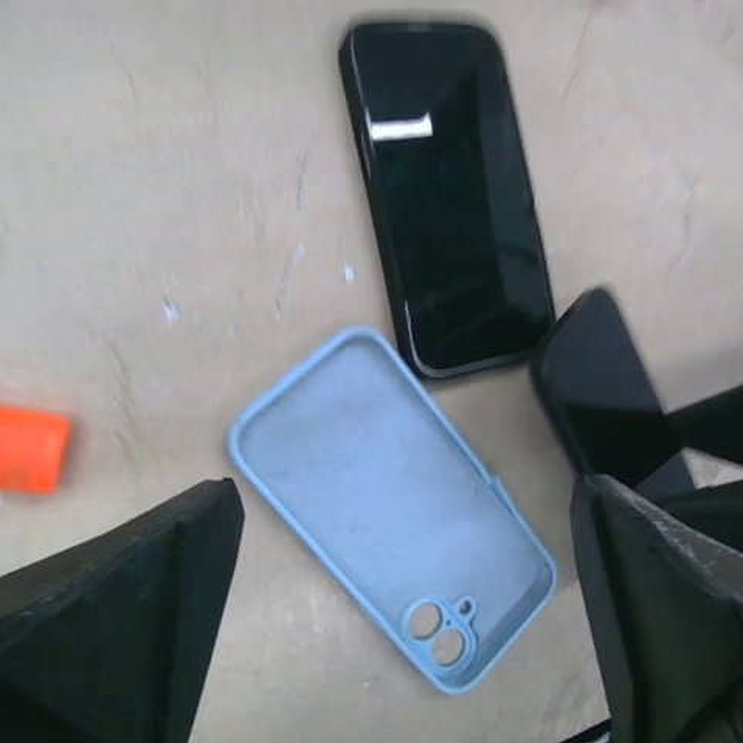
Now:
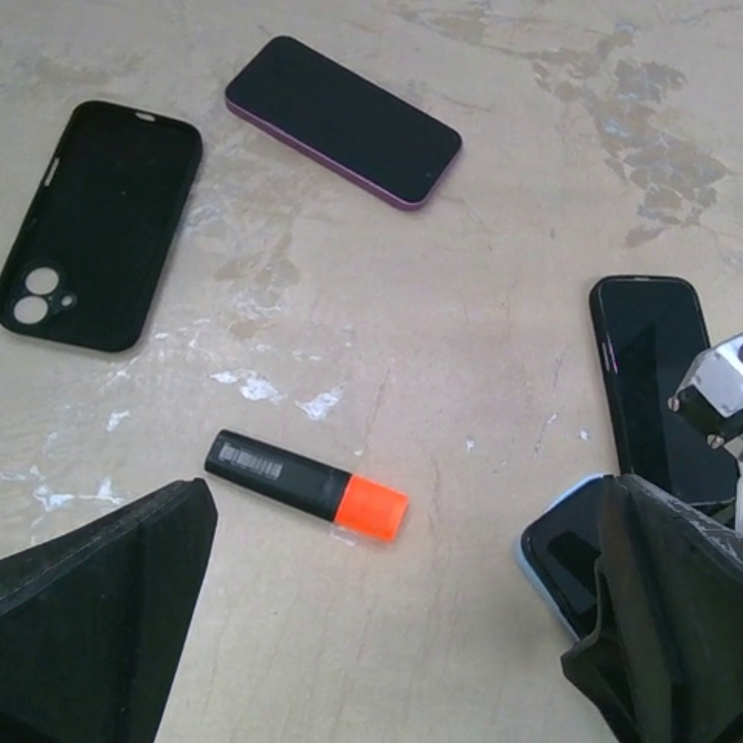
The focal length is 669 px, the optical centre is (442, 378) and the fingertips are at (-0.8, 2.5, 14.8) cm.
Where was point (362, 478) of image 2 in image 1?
out of view
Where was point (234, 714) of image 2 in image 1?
out of view
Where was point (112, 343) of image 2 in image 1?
out of view
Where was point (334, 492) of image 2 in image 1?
out of view
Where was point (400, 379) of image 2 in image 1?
[28, 218]
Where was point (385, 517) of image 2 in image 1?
[34, 456]
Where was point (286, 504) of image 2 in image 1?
out of view
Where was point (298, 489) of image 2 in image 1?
out of view
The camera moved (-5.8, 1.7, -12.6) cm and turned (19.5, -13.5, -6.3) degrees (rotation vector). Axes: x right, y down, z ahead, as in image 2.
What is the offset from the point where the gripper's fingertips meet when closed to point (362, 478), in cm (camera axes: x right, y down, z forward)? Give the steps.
In image 1: out of view, so can't triangulate
Depth by eye ≈ 35.2 cm
Right of the camera = (x - centre x) · depth / focal length = (362 - 442) · 35.2 / 669 = -4.2 cm
Down from the camera = (y - centre y) · depth / focal length = (478 - 378) · 35.2 / 669 = 5.3 cm
From the fingertips = (right, down, depth) - fingertips = (-4.2, 5.3, 35.2) - (-0.8, 2.5, 14.8) = (-3.4, 2.8, 20.4) cm
Between the fingers? no
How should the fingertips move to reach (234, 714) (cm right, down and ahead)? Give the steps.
In image 1: out of view, so can't triangulate
Depth by eye ≈ 31.7 cm
Right of the camera ≈ -10.0 cm
Down from the camera ≈ 16.1 cm
From the fingertips = (right, down, depth) - fingertips = (-10.0, 16.1, 31.7) - (-0.8, 2.5, 14.8) = (-9.2, 13.6, 16.9) cm
Between the fingers? no
